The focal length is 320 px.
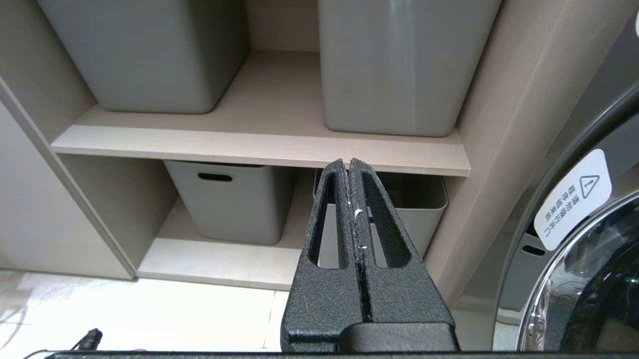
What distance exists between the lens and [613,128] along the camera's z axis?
24.8cm

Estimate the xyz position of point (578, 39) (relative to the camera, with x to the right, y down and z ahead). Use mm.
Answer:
(253, -137, 304)

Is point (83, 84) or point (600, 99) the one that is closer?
point (600, 99)

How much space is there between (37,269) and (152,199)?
362mm

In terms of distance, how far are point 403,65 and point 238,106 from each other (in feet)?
1.080

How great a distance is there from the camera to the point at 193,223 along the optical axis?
0.914 meters

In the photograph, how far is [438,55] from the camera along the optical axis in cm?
45.0

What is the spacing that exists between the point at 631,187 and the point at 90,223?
83.0 cm

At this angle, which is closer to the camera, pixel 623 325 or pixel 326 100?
pixel 623 325

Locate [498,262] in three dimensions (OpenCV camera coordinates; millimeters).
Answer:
(220, 100, 384)

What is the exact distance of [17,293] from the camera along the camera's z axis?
819mm

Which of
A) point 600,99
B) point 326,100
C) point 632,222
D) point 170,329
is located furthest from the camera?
point 170,329

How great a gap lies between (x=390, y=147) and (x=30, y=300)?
3.153 feet

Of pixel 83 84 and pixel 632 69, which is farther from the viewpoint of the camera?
pixel 83 84

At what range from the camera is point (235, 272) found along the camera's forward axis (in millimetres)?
815

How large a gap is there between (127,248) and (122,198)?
12.3 centimetres

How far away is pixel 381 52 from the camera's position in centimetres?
45.7

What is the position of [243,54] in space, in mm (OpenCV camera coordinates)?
(-176, -298, 755)

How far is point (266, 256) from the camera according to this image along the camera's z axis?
842mm

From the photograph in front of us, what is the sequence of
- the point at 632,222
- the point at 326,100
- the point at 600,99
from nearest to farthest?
the point at 632,222 < the point at 600,99 < the point at 326,100

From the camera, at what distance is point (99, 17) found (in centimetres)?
48.8

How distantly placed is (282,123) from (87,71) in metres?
0.354

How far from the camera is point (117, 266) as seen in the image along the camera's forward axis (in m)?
0.773
